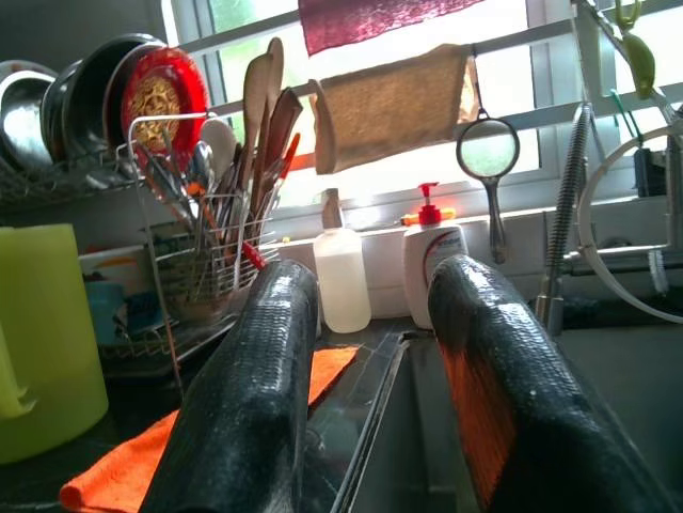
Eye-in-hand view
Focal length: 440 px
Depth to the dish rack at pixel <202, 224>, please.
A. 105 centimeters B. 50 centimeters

B. 50 centimeters

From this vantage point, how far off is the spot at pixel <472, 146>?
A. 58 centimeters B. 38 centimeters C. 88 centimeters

A. 58 centimeters

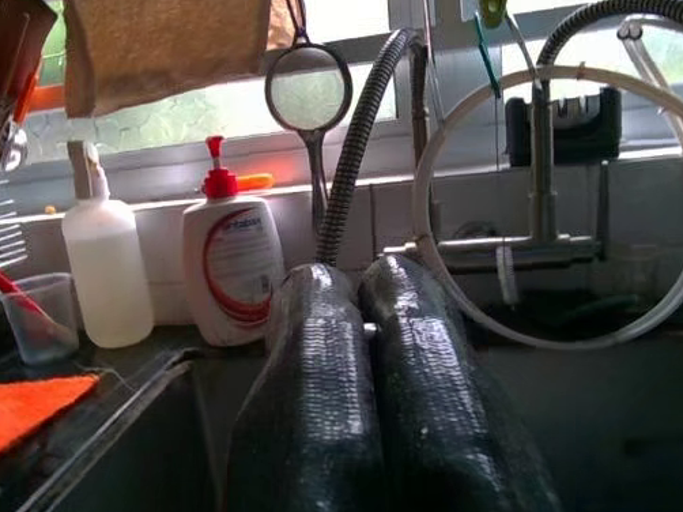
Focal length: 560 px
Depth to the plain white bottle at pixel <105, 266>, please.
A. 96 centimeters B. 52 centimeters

B. 52 centimeters

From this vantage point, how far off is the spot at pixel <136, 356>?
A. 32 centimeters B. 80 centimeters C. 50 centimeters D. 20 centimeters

C. 50 centimeters

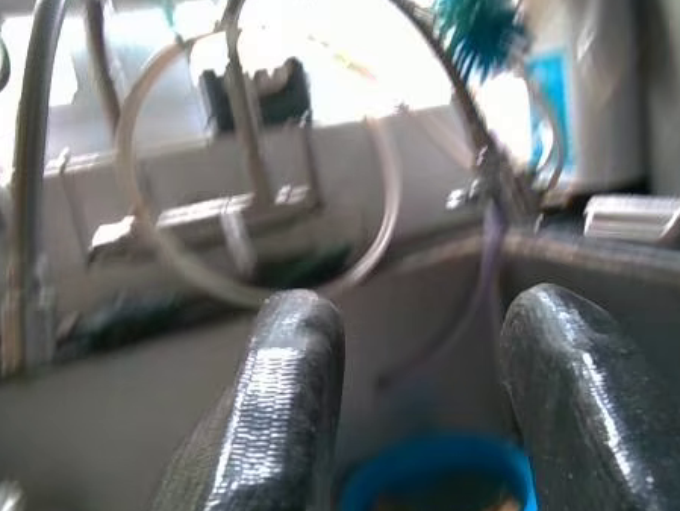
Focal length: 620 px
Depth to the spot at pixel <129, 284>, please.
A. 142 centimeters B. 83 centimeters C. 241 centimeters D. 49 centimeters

D. 49 centimeters

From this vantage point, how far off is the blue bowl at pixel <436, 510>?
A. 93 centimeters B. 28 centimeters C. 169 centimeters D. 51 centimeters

D. 51 centimeters

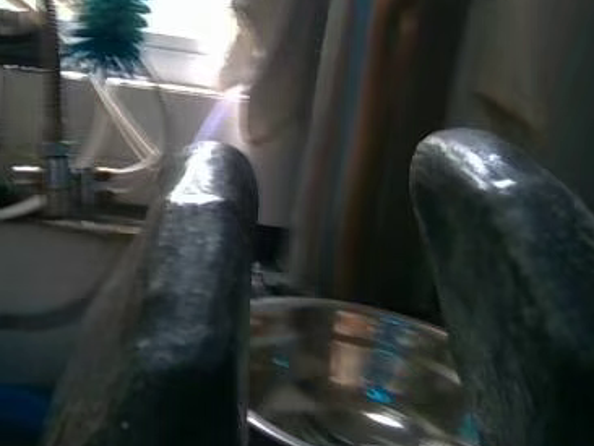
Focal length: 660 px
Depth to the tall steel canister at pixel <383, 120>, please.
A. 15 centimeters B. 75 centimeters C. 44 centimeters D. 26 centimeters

C. 44 centimeters

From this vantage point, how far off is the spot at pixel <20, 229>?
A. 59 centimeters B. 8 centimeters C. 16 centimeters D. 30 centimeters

A. 59 centimeters

